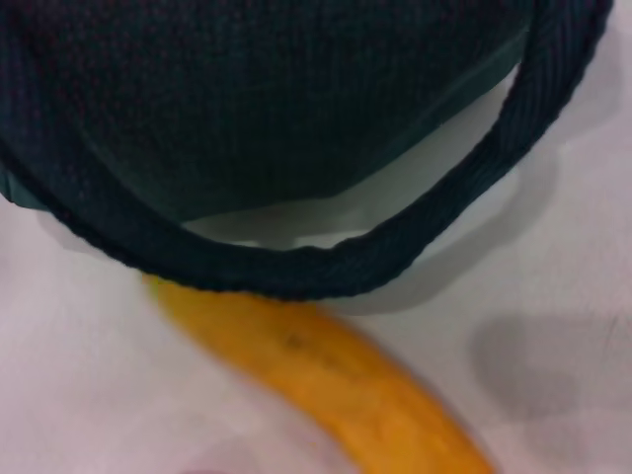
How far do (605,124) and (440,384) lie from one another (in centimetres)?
15.3

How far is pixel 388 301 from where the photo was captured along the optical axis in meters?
0.285

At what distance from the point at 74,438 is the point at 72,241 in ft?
0.303

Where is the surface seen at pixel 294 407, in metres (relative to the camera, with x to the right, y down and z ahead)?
(-0.013, 0.078, 0.278)

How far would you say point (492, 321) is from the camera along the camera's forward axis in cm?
28.4

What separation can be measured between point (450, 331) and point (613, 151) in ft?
0.397

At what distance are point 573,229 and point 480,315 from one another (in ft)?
0.204

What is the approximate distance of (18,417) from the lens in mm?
275

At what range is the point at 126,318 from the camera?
0.938ft

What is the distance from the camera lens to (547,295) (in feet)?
0.939

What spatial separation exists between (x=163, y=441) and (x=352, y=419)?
0.086 metres

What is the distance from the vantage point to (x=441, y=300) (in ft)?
0.938

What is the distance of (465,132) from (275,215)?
10.2 cm

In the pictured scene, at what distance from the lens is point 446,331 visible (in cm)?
28.4

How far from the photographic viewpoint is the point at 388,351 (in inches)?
11.12

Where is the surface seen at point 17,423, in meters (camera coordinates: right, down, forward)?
(-0.139, 0.084, 0.274)

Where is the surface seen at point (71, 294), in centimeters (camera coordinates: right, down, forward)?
(-12.0, 2.7, 28.9)

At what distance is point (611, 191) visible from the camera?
11.60 inches
